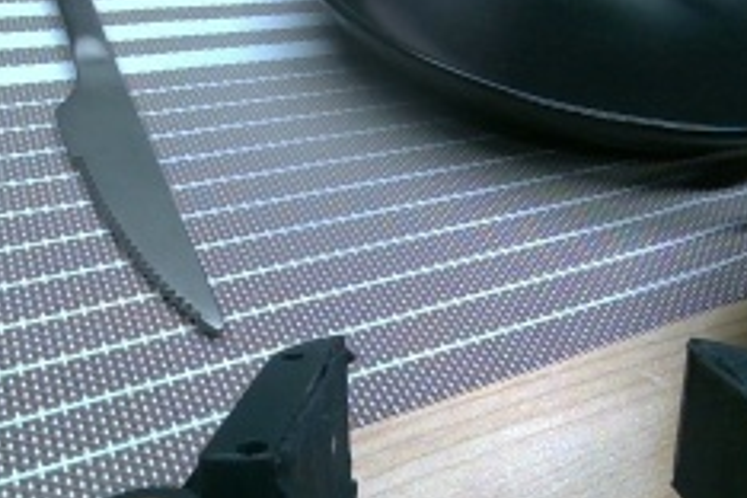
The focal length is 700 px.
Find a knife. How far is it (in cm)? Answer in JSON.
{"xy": [100, 126], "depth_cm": 19.1}
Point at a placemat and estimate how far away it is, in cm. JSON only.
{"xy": [407, 231], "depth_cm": 18.3}
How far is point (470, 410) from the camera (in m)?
0.15
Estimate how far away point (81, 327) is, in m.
0.14
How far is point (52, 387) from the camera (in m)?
0.13
